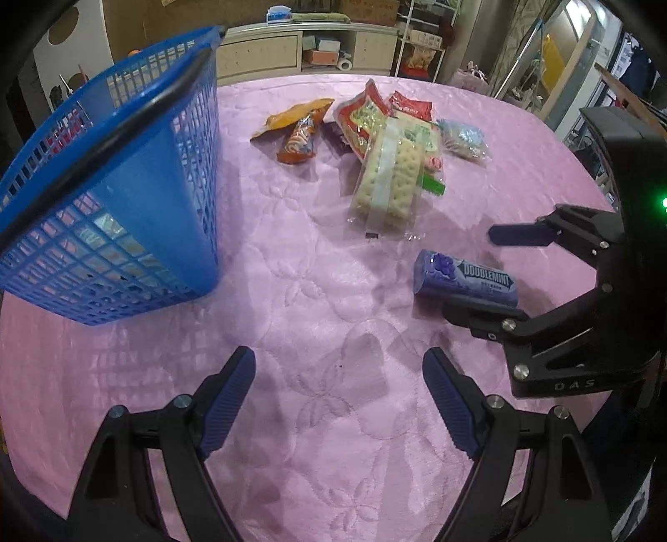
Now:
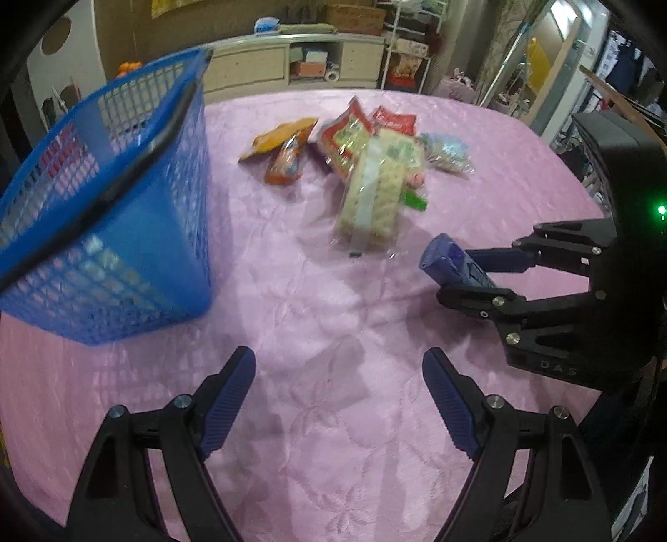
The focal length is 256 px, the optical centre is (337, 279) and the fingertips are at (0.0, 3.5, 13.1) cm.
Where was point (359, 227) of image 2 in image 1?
[375, 206]
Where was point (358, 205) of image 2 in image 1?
[375, 184]
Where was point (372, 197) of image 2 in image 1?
[390, 177]
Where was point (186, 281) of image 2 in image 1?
[192, 257]
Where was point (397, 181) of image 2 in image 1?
[414, 163]
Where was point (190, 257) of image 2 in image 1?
[197, 232]
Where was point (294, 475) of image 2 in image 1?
[299, 467]
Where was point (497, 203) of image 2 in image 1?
[513, 193]
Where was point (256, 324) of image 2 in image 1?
[264, 304]
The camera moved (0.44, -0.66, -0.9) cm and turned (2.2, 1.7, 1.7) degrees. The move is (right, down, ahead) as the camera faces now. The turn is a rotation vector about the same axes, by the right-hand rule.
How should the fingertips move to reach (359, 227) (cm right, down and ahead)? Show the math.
Same point in image 1: (375, 206)
Lens distortion: too large to triangulate
Estimated depth ≈ 18.3 cm
Right of the camera = (x - centre x) × depth / focal length = (359 - 337) × 18.3 / 256 = 1.6 cm
Down from the camera = (y - centre y) × depth / focal length = (227 - 279) × 18.3 / 256 = -3.7 cm
From the fingertips = (right, down, depth) - fingertips = (1.6, -3.7, 18.3) - (0.0, 3.5, 13.1) = (1.6, -7.2, 5.2) cm
Between the fingers? no
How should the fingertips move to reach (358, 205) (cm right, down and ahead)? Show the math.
Same point in image 1: (375, 184)
Lens distortion: too large to triangulate
Estimated depth ≈ 18.5 cm
Right of the camera ≈ 1.6 cm
Down from the camera ≈ -5.5 cm
From the fingertips = (right, down, depth) - fingertips = (1.6, -5.5, 18.5) - (0.0, 3.5, 13.1) = (1.6, -9.0, 5.4) cm
Between the fingers? no
